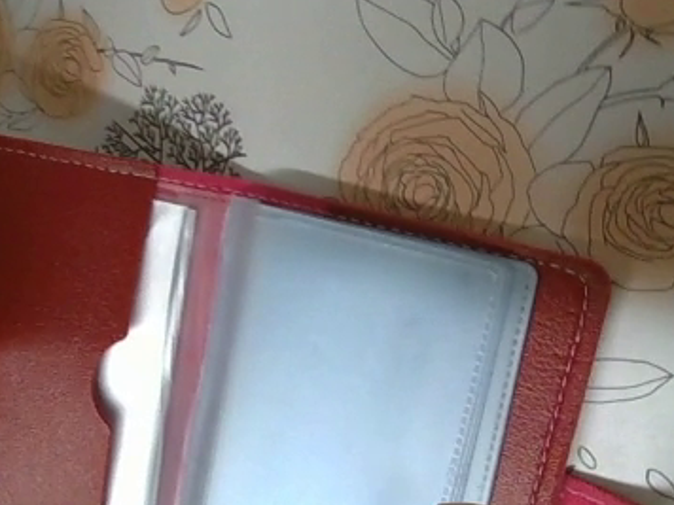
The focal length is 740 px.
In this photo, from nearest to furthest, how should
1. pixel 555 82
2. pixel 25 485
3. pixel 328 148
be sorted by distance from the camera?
pixel 555 82 < pixel 328 148 < pixel 25 485

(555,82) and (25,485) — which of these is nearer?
(555,82)

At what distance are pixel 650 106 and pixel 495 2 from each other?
35mm

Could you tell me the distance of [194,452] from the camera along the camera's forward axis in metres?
0.17

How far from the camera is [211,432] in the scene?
17.1 cm

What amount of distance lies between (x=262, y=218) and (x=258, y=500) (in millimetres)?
64

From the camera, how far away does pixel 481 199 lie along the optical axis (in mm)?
148

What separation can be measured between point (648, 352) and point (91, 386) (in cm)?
12.6

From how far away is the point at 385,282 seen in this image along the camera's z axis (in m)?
0.15

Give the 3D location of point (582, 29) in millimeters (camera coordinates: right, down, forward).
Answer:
(44, -41, 139)

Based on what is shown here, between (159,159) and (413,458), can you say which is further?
(159,159)

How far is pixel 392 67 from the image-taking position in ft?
0.51

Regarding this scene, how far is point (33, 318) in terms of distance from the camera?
18.3 cm

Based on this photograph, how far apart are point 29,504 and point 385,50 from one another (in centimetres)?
14.8

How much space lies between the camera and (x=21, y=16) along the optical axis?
0.645 ft

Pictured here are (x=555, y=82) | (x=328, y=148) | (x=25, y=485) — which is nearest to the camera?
(x=555, y=82)

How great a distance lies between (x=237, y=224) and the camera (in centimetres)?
16.7

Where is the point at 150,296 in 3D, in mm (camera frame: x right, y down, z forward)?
(-45, 10, 175)

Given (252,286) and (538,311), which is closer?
(538,311)

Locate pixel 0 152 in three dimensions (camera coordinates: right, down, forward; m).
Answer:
(-0.085, -0.025, 0.180)

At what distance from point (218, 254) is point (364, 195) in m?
0.04

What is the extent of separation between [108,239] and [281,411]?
2.32 inches

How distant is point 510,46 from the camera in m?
0.14
